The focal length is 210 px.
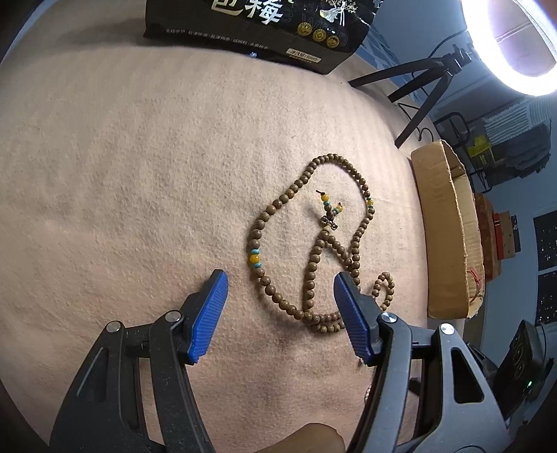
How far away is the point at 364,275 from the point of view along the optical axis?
0.178 metres

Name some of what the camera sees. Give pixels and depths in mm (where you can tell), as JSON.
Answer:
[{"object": "ring light", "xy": [515, 38]}, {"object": "long brown wooden bead necklace", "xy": [313, 251]}, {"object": "black tripod", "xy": [430, 100], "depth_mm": 222}]

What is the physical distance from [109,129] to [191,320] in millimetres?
134

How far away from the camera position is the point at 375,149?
23.9 cm

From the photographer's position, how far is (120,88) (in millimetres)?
110

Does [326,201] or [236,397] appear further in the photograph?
[326,201]

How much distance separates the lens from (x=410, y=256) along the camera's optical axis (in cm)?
22.2

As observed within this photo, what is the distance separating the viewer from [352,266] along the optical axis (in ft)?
0.536

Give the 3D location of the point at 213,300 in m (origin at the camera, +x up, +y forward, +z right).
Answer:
(-0.038, 0.093, -0.031)

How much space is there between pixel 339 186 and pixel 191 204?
0.127 m

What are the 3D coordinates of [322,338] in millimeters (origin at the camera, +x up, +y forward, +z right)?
(-90, 143, 33)

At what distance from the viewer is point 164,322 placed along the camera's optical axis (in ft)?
0.223

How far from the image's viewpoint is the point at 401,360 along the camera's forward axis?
0.163ft

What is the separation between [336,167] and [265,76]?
0.387 feet

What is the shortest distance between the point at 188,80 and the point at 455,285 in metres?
0.359

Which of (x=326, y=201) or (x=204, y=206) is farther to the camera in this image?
(x=326, y=201)

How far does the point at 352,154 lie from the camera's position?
21.0 cm

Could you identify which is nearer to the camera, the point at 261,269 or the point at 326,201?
the point at 261,269
